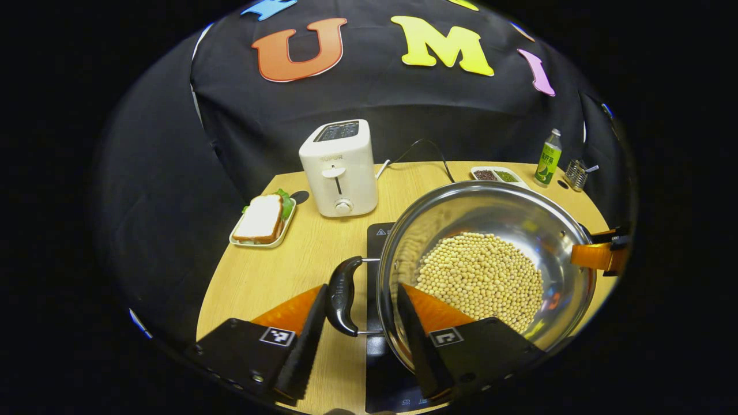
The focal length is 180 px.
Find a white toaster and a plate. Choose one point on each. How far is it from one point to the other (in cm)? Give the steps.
White toaster: at (337, 157), depth ≈ 25.5 cm
Plate: at (278, 241), depth ≈ 29.2 cm
Offset across the image ≈ 18.6 cm
Depth offset = 29.2 - 25.5 = 3.7 cm
Distance = sqrt(offset across the image^2 + depth offset^2) = sqrt(18.6^2 + 3.7^2) = 19.0 cm
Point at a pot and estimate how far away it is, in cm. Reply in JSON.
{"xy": [485, 206], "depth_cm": 19.4}
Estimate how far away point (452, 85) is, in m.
0.393
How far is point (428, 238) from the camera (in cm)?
19.4
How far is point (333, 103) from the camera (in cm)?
43.3
